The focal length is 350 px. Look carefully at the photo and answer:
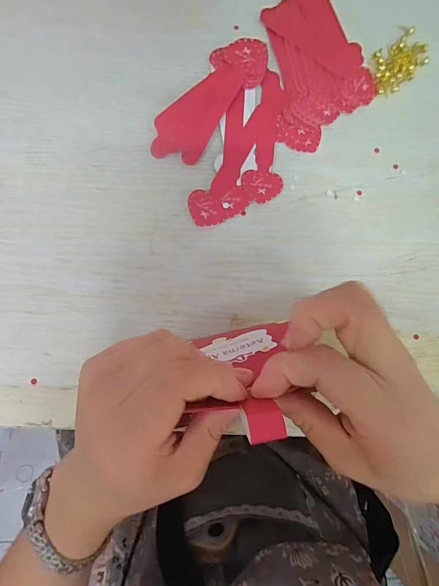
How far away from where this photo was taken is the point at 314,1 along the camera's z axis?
1.081 ft

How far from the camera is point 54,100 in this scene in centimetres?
30.6

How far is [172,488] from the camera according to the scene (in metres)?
0.17

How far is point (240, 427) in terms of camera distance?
0.916ft

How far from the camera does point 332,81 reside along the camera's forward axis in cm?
31.8

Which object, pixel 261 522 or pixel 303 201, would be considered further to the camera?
pixel 261 522

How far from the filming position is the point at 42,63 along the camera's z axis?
0.31 m

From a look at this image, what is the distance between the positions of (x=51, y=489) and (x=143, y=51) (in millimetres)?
357

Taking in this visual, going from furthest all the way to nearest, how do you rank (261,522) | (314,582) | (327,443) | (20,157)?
(261,522)
(20,157)
(314,582)
(327,443)

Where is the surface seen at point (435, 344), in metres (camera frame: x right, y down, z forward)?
(0.182, 0.043, 0.296)

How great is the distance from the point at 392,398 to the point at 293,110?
263mm

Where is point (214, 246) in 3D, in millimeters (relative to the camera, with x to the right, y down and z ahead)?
(-4, -40, 298)

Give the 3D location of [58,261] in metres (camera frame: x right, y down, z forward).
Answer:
(-0.132, -0.026, 0.289)

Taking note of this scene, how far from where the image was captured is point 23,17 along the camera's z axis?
0.32 m

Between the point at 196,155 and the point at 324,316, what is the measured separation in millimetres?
207

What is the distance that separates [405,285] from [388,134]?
139 mm

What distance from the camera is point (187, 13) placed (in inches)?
12.64

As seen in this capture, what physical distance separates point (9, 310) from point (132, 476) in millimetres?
193

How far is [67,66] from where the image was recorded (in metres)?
0.31

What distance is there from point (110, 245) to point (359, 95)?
260 millimetres

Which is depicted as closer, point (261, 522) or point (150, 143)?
point (150, 143)

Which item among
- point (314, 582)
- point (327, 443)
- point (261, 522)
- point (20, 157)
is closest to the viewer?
point (327, 443)

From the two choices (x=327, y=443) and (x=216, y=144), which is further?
(x=216, y=144)
